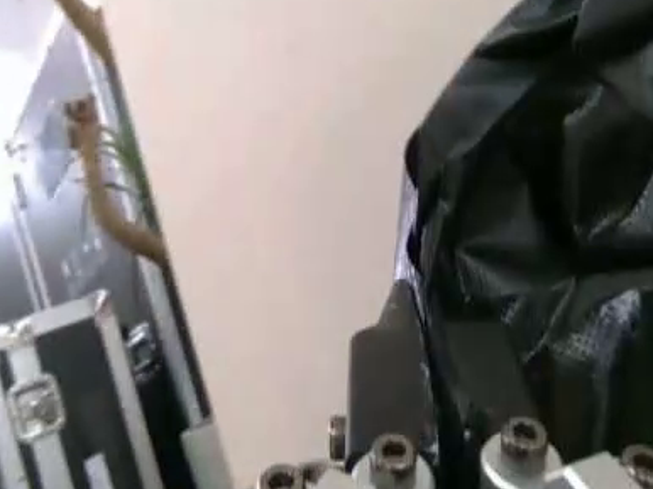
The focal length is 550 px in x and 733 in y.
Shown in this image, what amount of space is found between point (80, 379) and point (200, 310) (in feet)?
1.752

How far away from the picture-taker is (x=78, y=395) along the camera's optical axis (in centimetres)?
105.4

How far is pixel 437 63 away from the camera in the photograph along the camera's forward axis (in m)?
0.386

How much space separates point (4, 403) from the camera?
99.2cm

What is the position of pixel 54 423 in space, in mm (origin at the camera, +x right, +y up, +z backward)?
(-498, -248, -1021)

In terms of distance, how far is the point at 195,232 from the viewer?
64.2 centimetres

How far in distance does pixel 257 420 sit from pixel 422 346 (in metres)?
0.514

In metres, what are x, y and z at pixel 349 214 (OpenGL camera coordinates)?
(0.020, 0.018, -0.466)

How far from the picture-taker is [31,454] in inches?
38.97

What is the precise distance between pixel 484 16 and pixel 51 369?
964 millimetres

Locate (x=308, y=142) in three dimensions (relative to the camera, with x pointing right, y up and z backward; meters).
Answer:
(-0.015, 0.065, -0.489)

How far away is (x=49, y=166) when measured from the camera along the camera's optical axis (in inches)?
73.68

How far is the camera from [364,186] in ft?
1.475

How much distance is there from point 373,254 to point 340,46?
0.127 meters

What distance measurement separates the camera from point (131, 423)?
1089 millimetres

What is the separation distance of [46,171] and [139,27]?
1.427 meters

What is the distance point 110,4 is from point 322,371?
0.430 meters

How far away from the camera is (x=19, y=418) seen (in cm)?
99.6
